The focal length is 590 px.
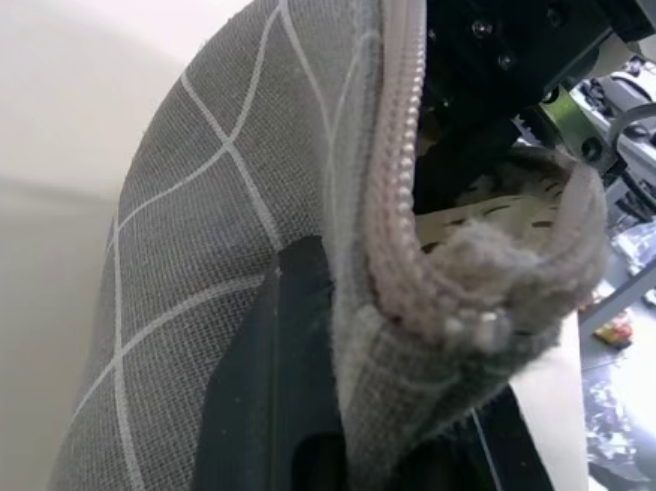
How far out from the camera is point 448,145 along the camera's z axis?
150mm

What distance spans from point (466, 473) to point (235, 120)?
0.081 metres

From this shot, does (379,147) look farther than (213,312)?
No

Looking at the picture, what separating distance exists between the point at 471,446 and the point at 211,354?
0.139ft

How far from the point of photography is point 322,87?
0.097m

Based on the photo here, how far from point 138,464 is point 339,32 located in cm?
7.1

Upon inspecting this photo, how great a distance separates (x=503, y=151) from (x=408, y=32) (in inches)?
3.13

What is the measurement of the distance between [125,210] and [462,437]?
101 millimetres

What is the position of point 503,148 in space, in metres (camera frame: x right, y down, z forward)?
(0.043, -0.024, 0.147)

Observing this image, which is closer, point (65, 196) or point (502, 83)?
point (502, 83)

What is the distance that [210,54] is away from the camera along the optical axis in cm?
13.2

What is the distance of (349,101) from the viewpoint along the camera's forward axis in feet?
0.245

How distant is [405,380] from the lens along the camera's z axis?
5.8 centimetres

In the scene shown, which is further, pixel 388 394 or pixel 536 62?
pixel 536 62

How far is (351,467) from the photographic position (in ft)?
0.206

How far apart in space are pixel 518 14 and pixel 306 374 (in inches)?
4.10

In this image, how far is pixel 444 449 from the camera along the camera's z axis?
65 millimetres

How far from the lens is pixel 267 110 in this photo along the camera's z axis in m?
0.112

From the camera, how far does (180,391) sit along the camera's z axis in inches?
3.45

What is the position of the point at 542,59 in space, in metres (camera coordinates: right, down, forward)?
(0.049, -0.043, 0.136)

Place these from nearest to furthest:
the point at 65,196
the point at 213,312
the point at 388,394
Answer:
the point at 388,394, the point at 213,312, the point at 65,196

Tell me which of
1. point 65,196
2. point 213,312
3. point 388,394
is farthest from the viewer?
point 65,196

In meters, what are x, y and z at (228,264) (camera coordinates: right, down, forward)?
(-0.017, 0.003, 0.102)
